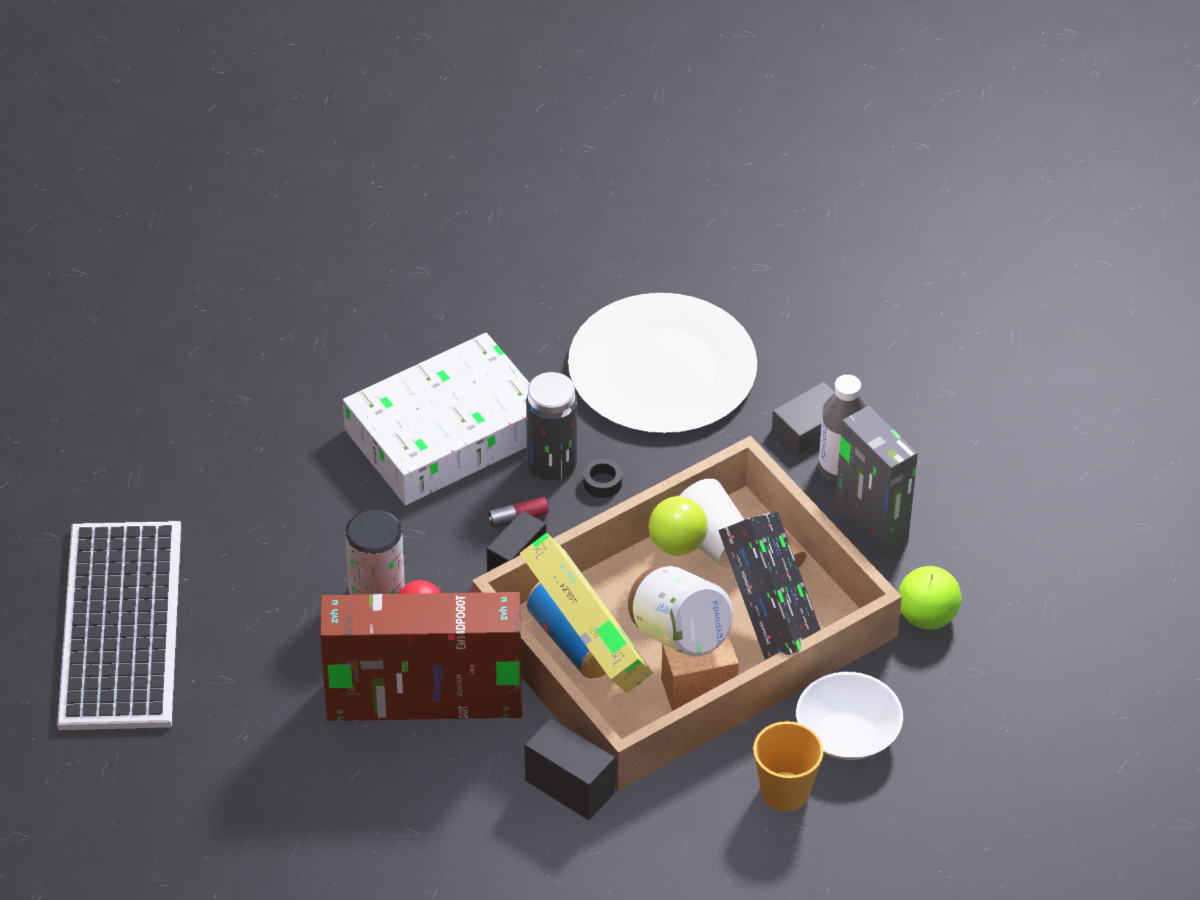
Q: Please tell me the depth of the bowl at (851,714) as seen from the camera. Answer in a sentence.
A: I'd say 4.34 m.
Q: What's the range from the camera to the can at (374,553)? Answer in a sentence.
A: The depth is 4.34 m.
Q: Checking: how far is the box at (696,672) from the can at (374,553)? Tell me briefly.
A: approx 0.40 m
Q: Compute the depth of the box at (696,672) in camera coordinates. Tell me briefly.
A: Roughly 4.29 m.
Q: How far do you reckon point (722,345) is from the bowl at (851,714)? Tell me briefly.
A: Roughly 0.59 m in a straight line.
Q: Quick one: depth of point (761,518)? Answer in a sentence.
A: The depth is 4.34 m.
